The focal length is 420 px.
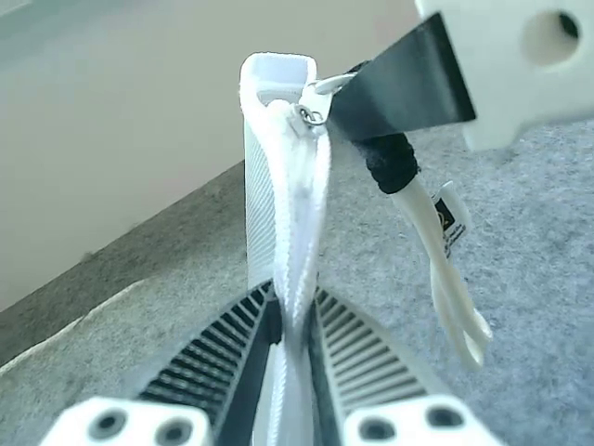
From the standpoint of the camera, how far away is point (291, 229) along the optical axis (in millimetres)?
134

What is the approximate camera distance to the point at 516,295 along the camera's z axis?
10.92 inches

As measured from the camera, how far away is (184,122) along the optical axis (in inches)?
18.10

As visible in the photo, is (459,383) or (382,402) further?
(459,383)

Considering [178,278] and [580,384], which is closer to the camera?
[580,384]

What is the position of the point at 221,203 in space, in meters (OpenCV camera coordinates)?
(-0.080, -0.020, 0.444)

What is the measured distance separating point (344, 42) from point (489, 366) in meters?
0.404

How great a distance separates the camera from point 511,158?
1.199ft

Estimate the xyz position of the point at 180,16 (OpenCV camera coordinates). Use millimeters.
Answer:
(-113, -199, 408)

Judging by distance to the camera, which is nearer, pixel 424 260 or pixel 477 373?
pixel 477 373

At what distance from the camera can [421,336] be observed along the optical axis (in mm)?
278

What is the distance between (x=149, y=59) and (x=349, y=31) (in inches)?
9.40

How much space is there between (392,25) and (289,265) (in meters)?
0.496

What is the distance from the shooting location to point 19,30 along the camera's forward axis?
34.7 centimetres

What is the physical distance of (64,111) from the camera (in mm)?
395

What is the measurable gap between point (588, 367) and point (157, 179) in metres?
0.421

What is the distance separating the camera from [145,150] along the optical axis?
45.3 cm
